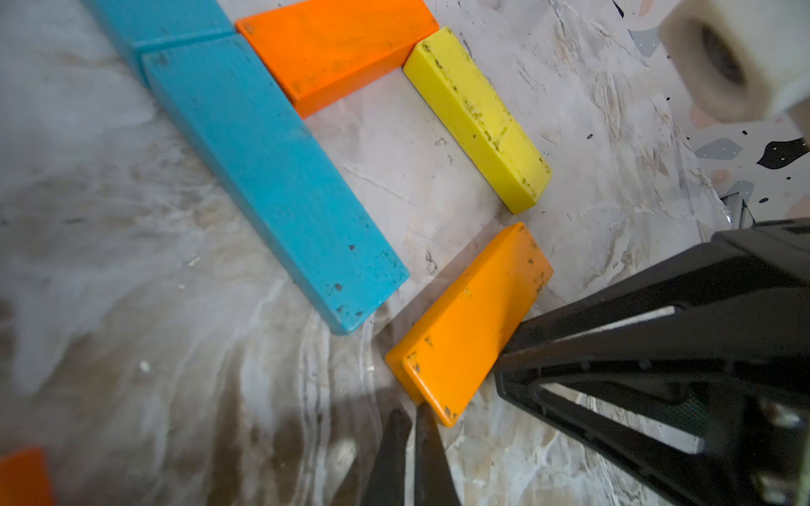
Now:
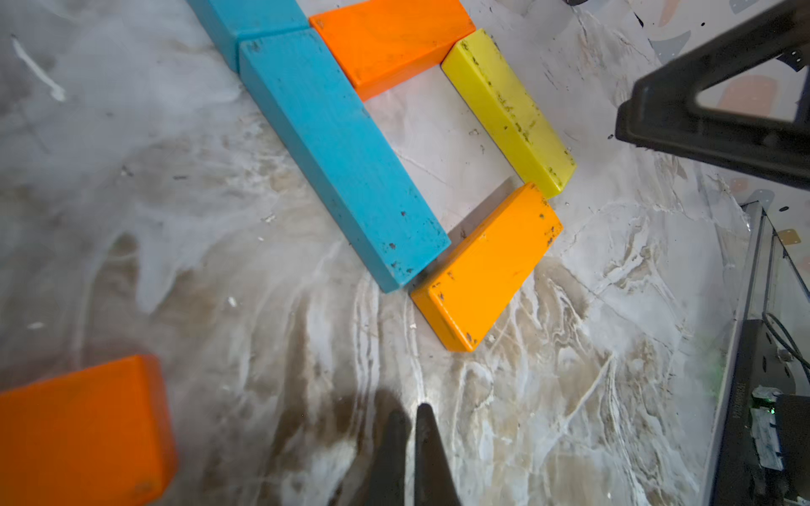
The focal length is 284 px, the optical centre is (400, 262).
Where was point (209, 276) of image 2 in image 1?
[113, 338]
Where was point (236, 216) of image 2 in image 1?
[149, 262]
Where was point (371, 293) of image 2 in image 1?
[320, 336]
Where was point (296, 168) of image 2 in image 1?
[227, 198]
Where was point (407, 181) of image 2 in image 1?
[357, 208]
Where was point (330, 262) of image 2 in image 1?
[270, 305]
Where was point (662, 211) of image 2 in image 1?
[644, 212]
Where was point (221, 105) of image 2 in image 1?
[129, 129]
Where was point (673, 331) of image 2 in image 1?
hidden
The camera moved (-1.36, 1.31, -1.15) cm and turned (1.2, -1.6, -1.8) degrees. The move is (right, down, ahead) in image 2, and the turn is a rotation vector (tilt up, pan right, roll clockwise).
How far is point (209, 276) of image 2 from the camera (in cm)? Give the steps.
Match in image 1: (113, 338)
Lens distortion: small
Without the rotation = (113, 338) rotated by (-1.2, 1.6, 1.8) degrees = (125, 333)
Disparity in x = 125 − 209 = -84 px
Pixels from centre = 125 − 400 = -275 px
Depth = (focal length × move right − pixels from centre × move ahead) ÷ disparity = (284 × (-1.36) − (-275) × (-1.15)) ÷ (-84) = (-386.24 − 316.25) ÷ (-84) = -702.49 ÷ (-84) = 8.4 cm
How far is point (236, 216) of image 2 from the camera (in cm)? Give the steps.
Match in image 1: (149, 262)
Lens distortion: small
Without the rotation = (149, 262) rotated by (-1.2, 1.6, 1.8) degrees = (163, 260)
Disparity in x = 163 − 236 = -73 px
Pixels from centre = 163 − 400 = -237 px
Depth = (focal length × move right − pixels from centre × move ahead) ÷ disparity = (284 × (-1.36) − (-237) × (-1.15)) ÷ (-73) = (-386.24 − 272.55) ÷ (-73) = -658.79 ÷ (-73) = 9.0 cm
